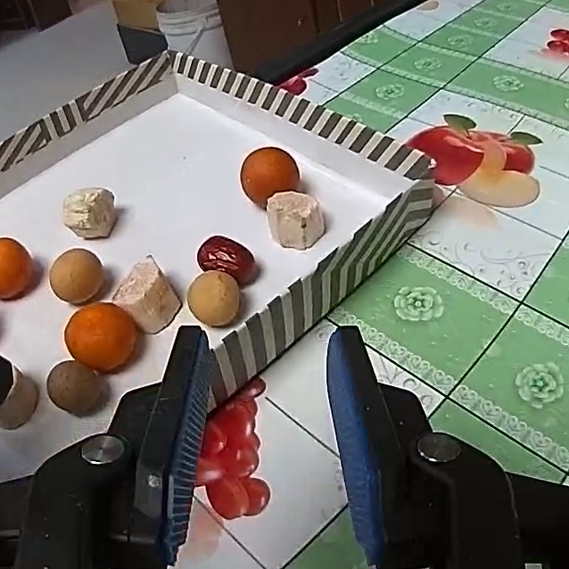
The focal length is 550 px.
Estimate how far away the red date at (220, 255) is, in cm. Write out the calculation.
True span: about 2.9 cm
Edge pixels: (199, 247), (257, 270)
Span in the image = sqrt((257 - 199)^2 + (270 - 247)^2) = 62 px
Distance from the camera = focal length * true span / span in the image = 550 * 2.9 / 62 = 25.7 cm
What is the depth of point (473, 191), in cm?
28.8
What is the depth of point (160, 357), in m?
0.234
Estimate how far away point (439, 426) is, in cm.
19.0
